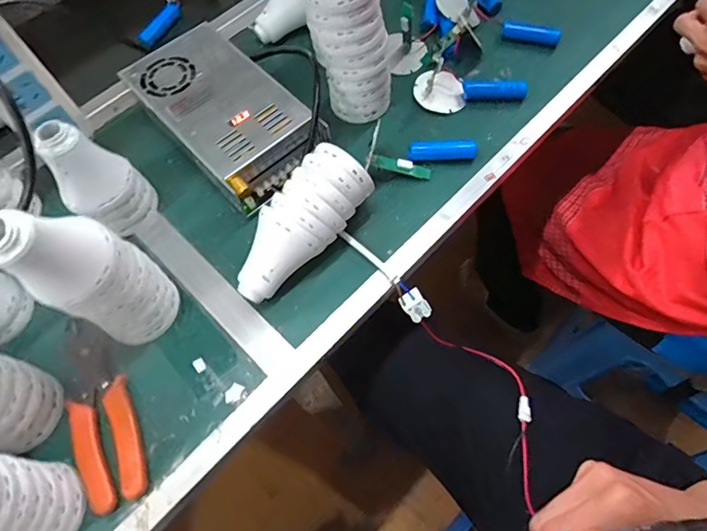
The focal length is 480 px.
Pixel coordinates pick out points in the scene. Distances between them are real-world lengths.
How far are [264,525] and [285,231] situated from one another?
85.4 centimetres

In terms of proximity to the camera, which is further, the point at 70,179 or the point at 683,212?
the point at 683,212

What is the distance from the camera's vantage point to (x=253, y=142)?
1.537 ft

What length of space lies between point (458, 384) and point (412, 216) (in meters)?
0.205

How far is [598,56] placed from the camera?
0.547 metres

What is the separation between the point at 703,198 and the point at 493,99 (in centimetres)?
26.2

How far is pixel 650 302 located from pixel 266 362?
1.454ft

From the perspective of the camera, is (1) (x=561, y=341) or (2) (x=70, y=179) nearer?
(2) (x=70, y=179)

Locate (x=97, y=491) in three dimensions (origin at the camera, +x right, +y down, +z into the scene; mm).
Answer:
(-193, 170, 385)

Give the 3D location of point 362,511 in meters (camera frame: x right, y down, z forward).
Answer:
(0.021, 0.511, 1.037)

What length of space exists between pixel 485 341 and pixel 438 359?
0.639m

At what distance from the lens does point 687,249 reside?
20.96 inches

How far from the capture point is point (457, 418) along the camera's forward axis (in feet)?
1.772

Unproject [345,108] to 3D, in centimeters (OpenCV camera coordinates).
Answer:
(-0.8, -17.0, 51.7)

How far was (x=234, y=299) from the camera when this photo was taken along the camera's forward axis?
449 millimetres

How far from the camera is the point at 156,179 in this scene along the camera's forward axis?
1.698ft

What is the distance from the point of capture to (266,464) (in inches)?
41.87

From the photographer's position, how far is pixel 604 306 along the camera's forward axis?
25.00 inches

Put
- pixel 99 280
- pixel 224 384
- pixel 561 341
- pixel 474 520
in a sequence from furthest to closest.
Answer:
pixel 561 341, pixel 474 520, pixel 224 384, pixel 99 280

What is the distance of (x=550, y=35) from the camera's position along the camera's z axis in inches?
21.12

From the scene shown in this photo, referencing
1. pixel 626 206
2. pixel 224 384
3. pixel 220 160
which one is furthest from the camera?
pixel 626 206

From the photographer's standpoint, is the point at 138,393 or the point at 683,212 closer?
the point at 138,393

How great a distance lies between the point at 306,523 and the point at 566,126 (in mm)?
957
